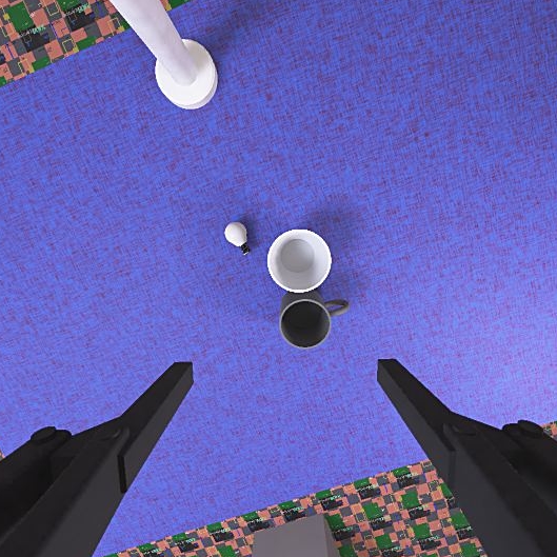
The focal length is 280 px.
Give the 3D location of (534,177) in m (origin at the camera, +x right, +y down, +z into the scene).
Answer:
(0.416, -0.165, 0.438)

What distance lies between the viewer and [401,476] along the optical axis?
4.312 ft

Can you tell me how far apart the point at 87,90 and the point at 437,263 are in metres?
0.64

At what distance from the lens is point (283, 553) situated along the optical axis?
1.26 metres

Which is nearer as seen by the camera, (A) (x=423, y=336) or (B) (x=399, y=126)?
(B) (x=399, y=126)

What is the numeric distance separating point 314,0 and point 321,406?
669 millimetres

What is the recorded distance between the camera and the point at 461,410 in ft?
1.71

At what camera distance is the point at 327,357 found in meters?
0.51

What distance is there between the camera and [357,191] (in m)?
0.45

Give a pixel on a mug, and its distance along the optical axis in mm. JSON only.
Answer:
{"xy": [307, 318], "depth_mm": 492}

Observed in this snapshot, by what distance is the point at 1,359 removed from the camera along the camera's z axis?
531mm

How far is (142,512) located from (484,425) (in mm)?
756

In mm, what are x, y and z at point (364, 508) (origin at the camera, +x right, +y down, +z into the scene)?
(417, 1097, 1354)

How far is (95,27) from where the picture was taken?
39.28 inches

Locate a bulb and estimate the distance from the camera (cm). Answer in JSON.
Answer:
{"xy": [237, 236], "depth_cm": 43.9}

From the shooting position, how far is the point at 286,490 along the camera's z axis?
1.857ft

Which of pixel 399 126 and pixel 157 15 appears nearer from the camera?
pixel 157 15

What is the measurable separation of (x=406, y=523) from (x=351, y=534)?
0.27 m

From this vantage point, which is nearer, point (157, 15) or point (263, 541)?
point (157, 15)

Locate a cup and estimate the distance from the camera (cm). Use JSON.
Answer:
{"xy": [299, 260], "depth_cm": 47.3}
